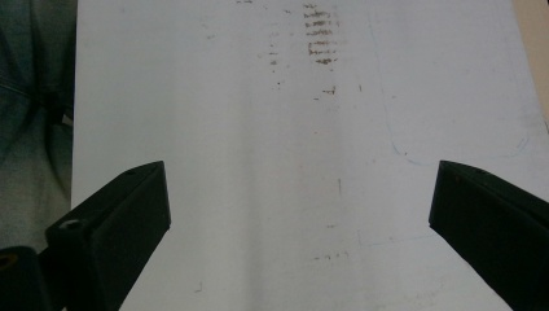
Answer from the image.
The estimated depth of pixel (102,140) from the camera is 0.25 m.
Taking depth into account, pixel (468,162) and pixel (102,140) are 0.37 m apart.
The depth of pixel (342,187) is 0.28 m.
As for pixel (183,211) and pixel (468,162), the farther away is pixel (468,162).
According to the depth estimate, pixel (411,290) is 0.27 m from the camera.
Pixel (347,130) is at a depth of 0.29 m.
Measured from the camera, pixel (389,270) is 0.27 m away.
